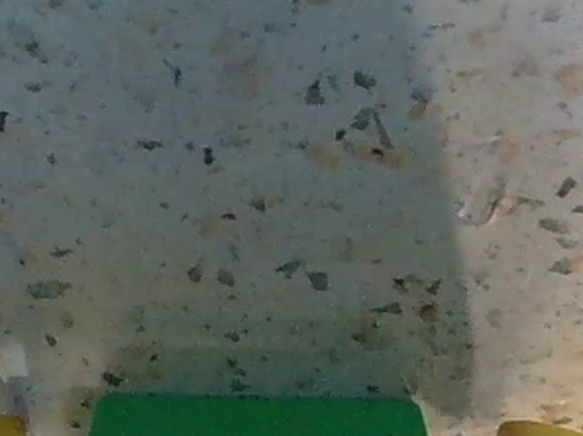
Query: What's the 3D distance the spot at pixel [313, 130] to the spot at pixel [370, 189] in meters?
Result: 0.009
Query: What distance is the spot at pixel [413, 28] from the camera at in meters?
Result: 0.070
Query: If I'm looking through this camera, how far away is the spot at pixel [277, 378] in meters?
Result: 0.091
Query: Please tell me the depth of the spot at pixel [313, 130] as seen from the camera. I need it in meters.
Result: 0.075
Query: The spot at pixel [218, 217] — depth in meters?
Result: 0.079
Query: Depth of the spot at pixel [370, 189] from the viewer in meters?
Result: 0.078
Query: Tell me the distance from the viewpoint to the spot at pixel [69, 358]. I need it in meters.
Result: 0.088
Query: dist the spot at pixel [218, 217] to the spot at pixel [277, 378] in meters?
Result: 0.023
